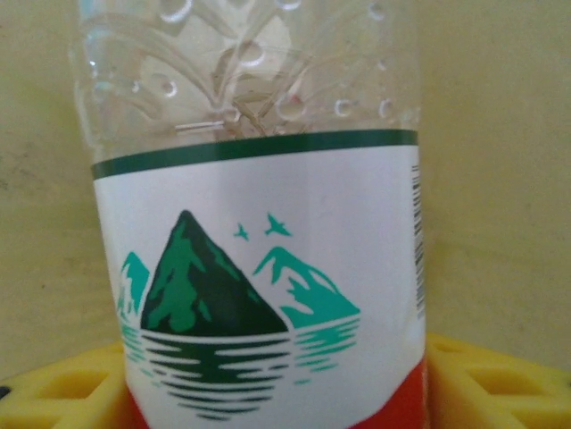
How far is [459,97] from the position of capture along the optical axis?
0.152 m

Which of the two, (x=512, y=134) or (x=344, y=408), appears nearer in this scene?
(x=344, y=408)

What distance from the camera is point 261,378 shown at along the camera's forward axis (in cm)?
5.5

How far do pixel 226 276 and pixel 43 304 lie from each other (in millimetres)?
164

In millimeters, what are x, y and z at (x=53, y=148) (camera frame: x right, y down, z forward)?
(-108, -31, 164)

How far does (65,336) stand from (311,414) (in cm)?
16.5

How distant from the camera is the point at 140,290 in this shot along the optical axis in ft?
0.192

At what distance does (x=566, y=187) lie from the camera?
0.137 meters

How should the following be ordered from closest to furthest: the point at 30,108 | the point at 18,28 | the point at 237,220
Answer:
the point at 237,220 < the point at 18,28 < the point at 30,108

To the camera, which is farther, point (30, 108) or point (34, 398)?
point (30, 108)

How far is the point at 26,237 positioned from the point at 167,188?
0.512 ft

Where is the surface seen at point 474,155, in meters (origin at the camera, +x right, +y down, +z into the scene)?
(0.085, -0.026, 0.154)

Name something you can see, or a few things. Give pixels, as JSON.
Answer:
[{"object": "upright clear plastic bottle", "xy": [259, 259]}]

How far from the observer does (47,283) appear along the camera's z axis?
171 millimetres

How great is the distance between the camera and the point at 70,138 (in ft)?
0.539

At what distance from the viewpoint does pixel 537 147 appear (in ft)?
0.457

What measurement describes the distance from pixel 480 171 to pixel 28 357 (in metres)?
0.228

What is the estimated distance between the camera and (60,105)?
16.0 cm
